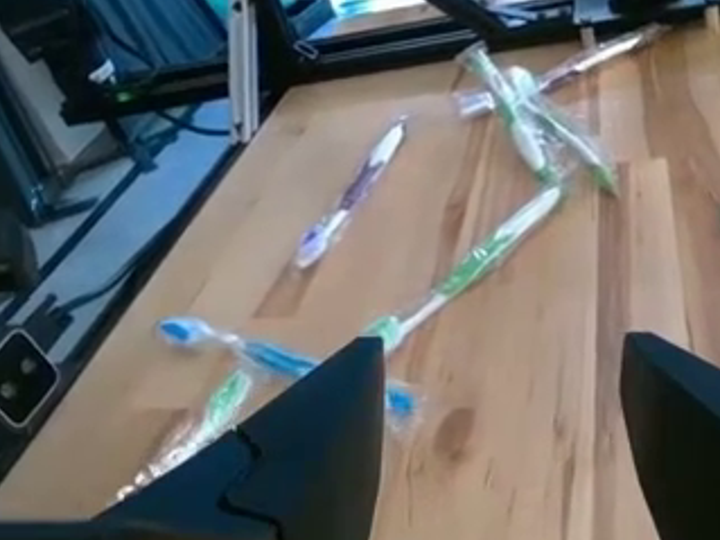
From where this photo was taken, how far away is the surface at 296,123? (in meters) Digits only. 0.676
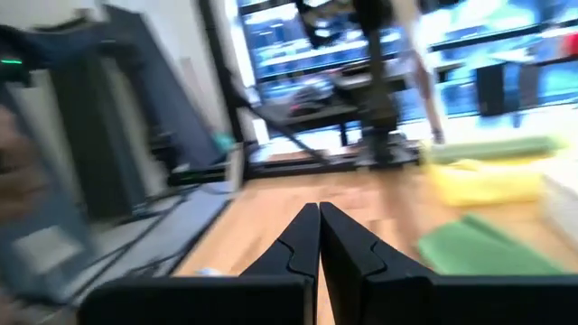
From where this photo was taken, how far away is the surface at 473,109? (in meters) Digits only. 3.167
